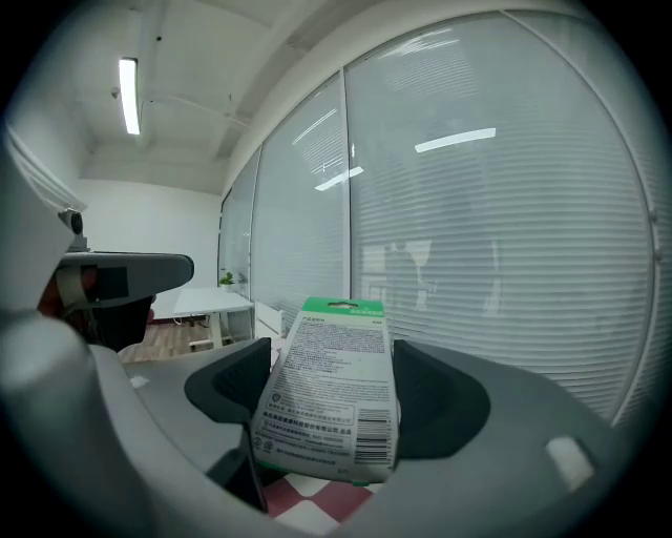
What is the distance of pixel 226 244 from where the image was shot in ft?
6.635

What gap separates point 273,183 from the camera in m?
1.018

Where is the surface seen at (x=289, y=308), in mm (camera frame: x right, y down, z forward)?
(-264, 238, 850)

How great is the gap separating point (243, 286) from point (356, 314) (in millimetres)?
1610

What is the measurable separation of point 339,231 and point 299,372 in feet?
1.886

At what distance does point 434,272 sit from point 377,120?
0.615m

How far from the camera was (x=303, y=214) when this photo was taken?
30.17 inches

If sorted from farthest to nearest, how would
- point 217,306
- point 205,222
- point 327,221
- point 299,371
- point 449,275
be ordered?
point 205,222
point 217,306
point 327,221
point 449,275
point 299,371

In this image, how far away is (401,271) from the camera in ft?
1.504

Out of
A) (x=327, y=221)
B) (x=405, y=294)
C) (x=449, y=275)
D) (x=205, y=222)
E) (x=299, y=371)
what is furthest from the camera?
(x=205, y=222)

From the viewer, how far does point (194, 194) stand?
216.9 cm

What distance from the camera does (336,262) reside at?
62.4 centimetres

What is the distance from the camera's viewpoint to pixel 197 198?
2218mm

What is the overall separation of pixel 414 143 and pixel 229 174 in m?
3.008

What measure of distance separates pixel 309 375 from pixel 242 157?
102.54 inches

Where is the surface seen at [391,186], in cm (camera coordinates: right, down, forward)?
(18.0, -26.1, 47.5)

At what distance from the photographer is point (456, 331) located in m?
0.346

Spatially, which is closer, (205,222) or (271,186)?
(271,186)

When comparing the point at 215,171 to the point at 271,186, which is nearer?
the point at 271,186

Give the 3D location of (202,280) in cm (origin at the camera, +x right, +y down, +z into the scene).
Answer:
(-240.4, 25.6, 233.7)

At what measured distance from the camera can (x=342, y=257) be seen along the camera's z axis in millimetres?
603

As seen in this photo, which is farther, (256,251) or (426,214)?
(256,251)

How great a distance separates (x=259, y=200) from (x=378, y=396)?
141.7 cm
